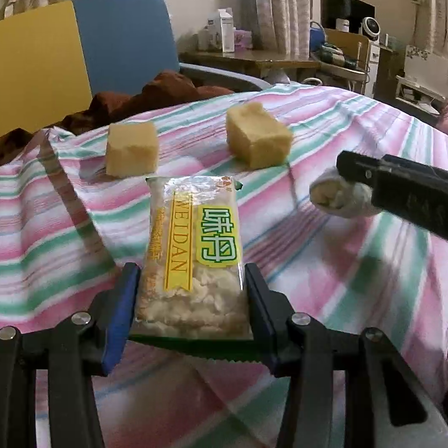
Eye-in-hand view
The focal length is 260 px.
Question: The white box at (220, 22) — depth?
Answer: 103.1 cm

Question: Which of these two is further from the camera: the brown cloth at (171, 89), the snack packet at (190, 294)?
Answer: the brown cloth

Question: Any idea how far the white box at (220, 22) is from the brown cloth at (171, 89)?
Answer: 86.7 cm

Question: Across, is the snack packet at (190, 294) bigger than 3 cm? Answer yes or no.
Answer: yes

